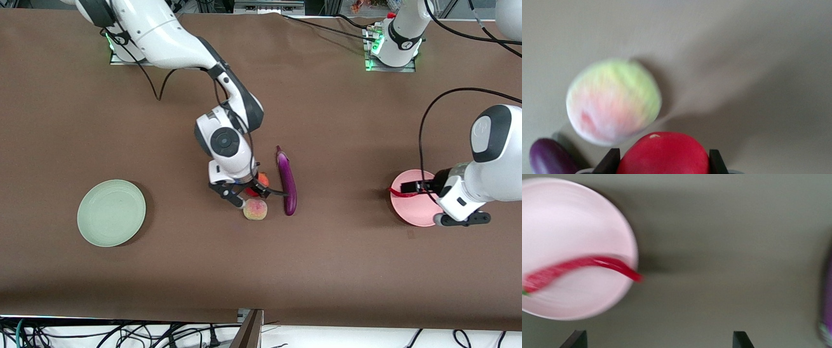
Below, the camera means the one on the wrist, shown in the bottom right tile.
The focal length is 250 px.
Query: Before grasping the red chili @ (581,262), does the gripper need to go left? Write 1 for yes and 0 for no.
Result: 1
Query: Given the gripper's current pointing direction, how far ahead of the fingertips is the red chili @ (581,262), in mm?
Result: 179 millimetres ahead.
